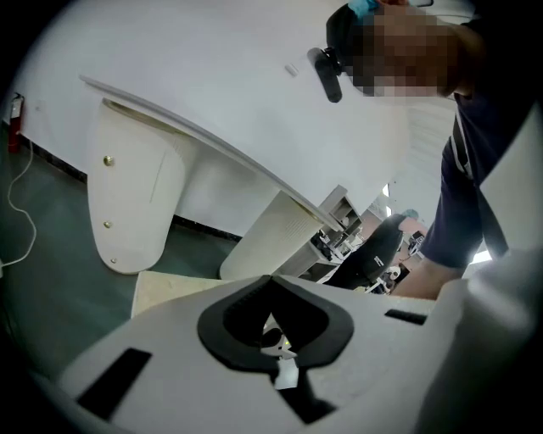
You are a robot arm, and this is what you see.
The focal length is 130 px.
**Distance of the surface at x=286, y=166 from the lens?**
Roughly 880 mm from the viewpoint.

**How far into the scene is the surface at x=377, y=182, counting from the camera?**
The depth is 1424 mm.

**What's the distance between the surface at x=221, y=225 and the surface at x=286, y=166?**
Close to 683 mm.

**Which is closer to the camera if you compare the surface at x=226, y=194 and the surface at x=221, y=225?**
That would be the surface at x=226, y=194.

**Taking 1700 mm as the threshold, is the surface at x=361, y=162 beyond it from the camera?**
nope

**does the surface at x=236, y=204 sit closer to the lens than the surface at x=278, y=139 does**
nope

